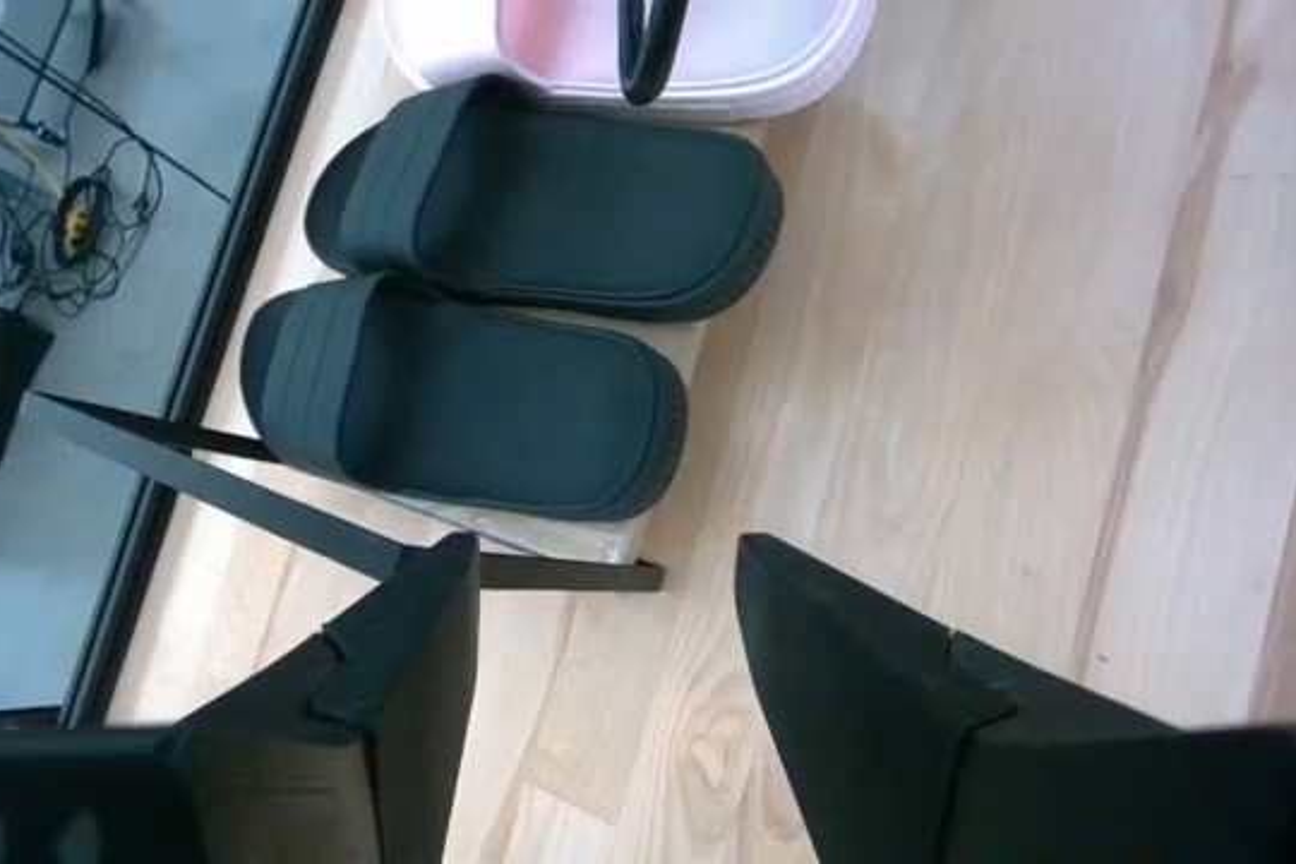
Which has less clearance from the photo's bottom edge, the black slide near (555, 207) or the pale pink slide near (769, 49)?
the black slide
If this photo were mirrored left-to-right, would the black slide near (555, 207) appear on the right or left of the pale pink slide near (769, 49)?
right
If someone pokes the right side of the pale pink slide near (769, 49) from the camera's perspective, does it slide closer or farther with respect to the black slide near (555, 207)?
closer
If the photo were read like a map with north at the top, which of the pale pink slide near (769, 49) or the black slide near (555, 207) would be further north?
the pale pink slide
